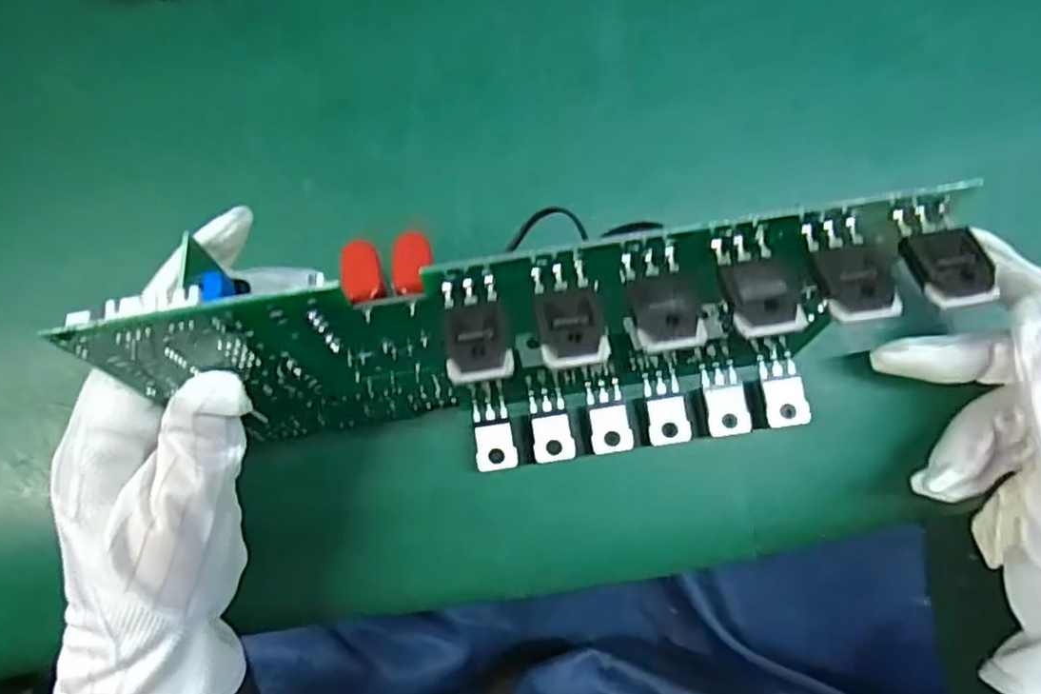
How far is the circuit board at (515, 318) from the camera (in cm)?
22.1
